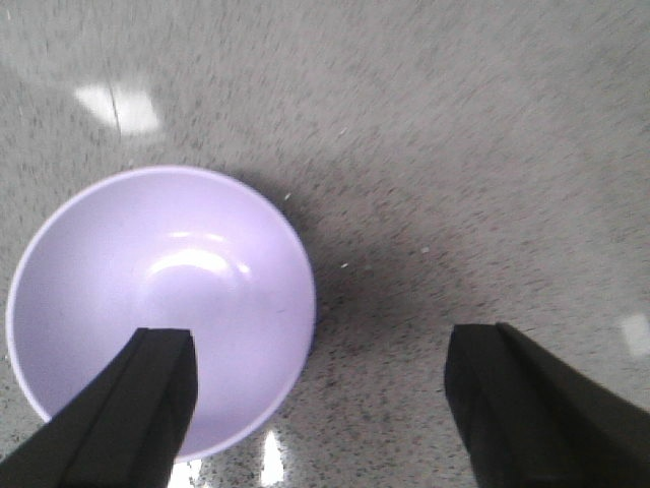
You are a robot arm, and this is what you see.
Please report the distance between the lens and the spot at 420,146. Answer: 32.7 cm.
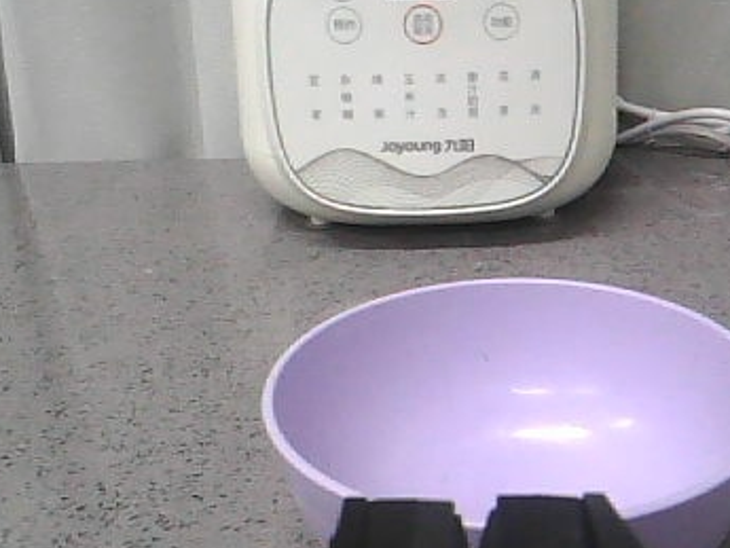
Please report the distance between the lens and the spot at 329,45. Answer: 49.4 cm.
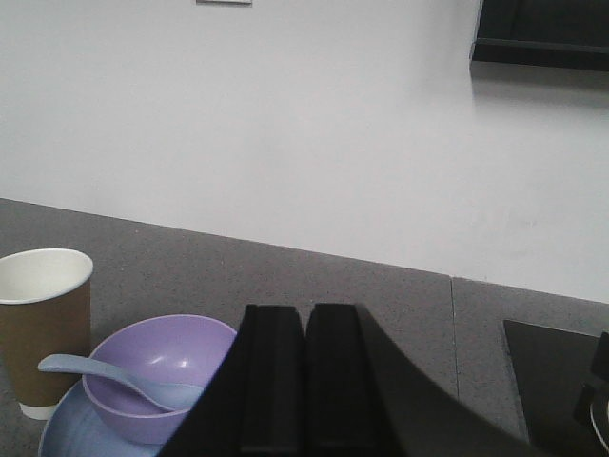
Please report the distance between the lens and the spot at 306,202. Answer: 72.1 cm.
